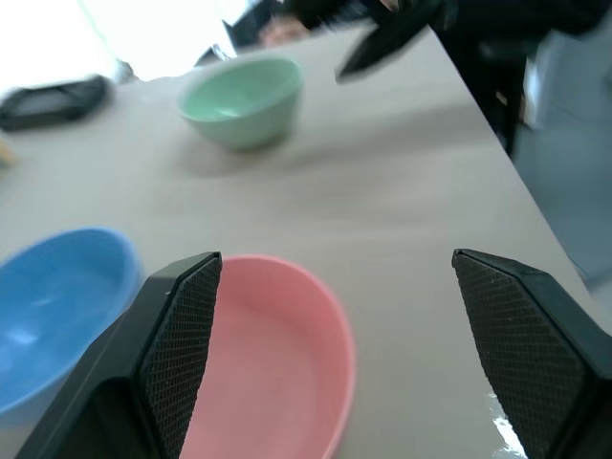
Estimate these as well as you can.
Can you tell me which is farther away, the spot at (69,258) or the spot at (344,346)?
Farther: the spot at (69,258)
Which sits further from the lens, the spot at (51,318) or the spot at (240,177)?
That would be the spot at (240,177).
hey which is further back, the spot at (287,354) or the spot at (449,107)
My answer is the spot at (449,107).
